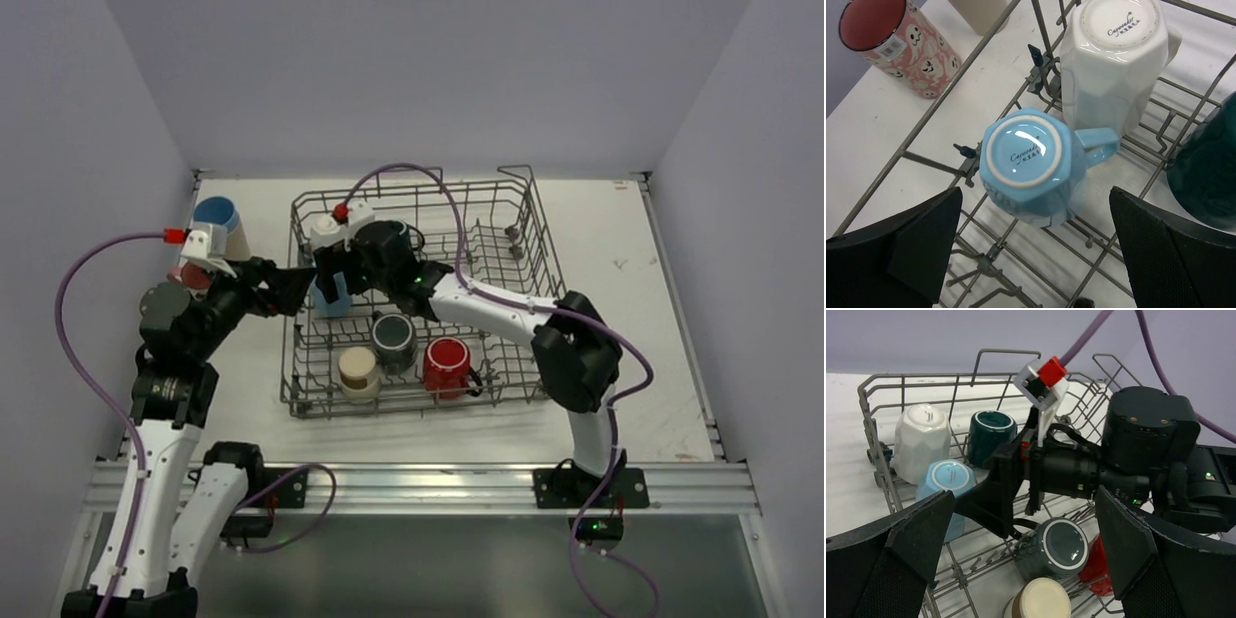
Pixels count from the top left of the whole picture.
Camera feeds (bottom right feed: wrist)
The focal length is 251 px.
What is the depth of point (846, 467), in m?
0.414
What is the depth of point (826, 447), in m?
0.420
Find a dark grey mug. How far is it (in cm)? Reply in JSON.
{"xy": [1060, 548], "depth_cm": 34.5}
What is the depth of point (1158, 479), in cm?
23.0
